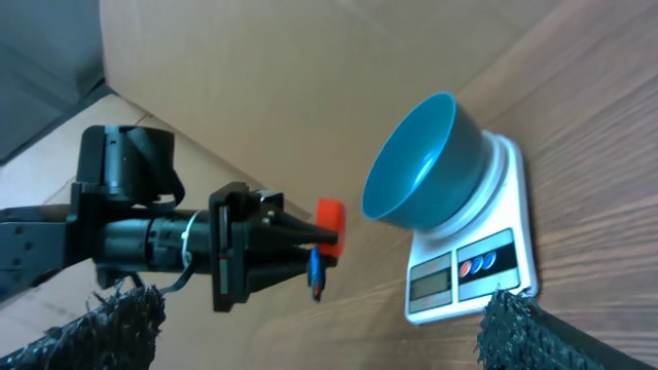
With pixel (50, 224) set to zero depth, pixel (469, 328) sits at 2 in.
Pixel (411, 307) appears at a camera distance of 14 in.
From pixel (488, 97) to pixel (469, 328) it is 13 in.
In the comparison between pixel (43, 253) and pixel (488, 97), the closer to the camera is pixel (43, 253).
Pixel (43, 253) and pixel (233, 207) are 6 in apart.
